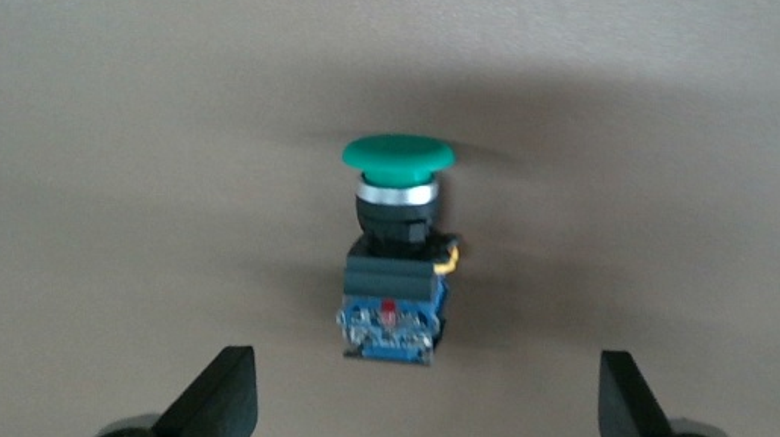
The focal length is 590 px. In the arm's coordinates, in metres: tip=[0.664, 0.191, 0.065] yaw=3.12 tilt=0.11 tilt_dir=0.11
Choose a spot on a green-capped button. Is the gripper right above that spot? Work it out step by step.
Green-capped button: at (396, 257)
Where the gripper would land: (462, 280)
Error right in the image: about -0.018 m
Error up in the image: about 0.019 m
Image right, in the arm's axes = (cos(yaw), sin(yaw)) = (cos(3.12), sin(3.12)) = (-1.000, 0.022)
Image up, in the arm's axes = (-sin(yaw), cos(yaw)) = (-0.022, -1.000)
Move = error right * image right + error up * image up = -0.018 * (-1.000, 0.022) + 0.019 * (-0.022, -1.000) = (0.018, -0.019) m
Goal = tip + move = (0.664, 0.191) + (0.018, -0.019) = (0.682, 0.172) m
Length of the move = sqrt(0.018^2 + (-0.019)^2) = 0.026 m
Lined up (within 0.02 m)? 0.026 >= 0.02, so no
